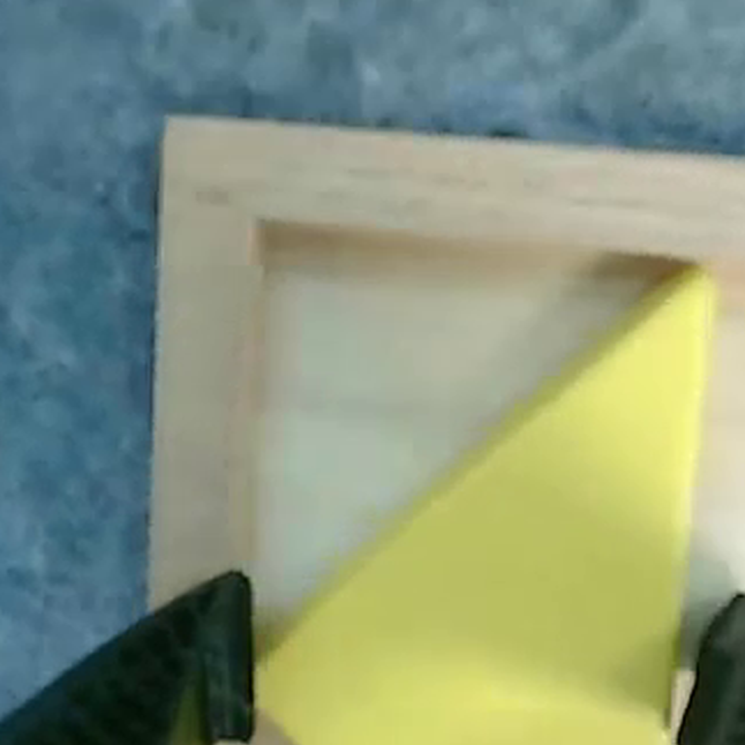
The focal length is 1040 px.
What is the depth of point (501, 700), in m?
0.120
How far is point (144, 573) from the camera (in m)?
0.128
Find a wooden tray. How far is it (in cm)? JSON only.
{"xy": [372, 287], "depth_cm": 11.2}
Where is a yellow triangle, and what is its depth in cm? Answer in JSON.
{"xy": [473, 676], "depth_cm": 11.9}
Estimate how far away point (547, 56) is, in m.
0.105
